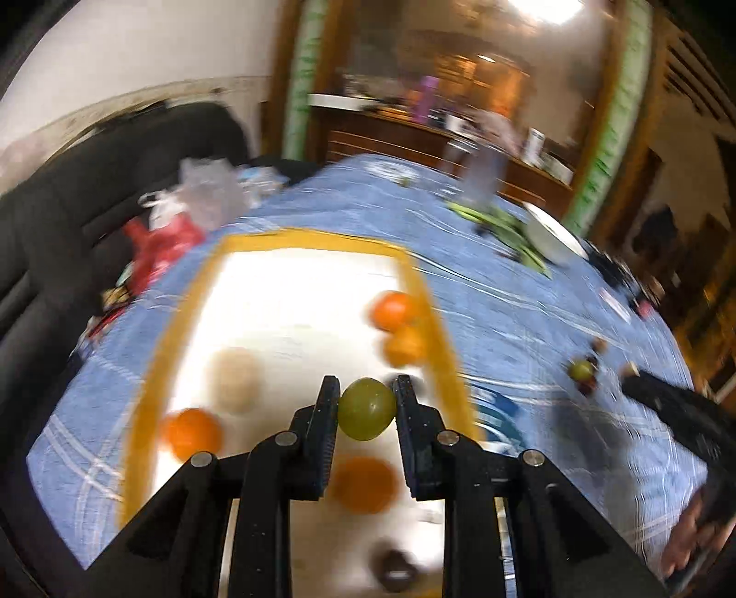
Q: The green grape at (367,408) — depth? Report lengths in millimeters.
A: 103 mm
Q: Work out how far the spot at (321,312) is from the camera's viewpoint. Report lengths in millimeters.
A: 242 mm
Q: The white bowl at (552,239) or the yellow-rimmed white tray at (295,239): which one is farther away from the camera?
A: the white bowl
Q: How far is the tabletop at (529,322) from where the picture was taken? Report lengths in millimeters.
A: 294 mm
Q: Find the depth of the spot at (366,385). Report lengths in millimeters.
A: 110 mm
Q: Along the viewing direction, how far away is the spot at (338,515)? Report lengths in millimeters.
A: 131 mm
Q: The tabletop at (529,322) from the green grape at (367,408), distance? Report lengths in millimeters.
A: 271 mm
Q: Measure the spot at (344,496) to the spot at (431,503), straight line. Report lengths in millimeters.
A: 59 mm
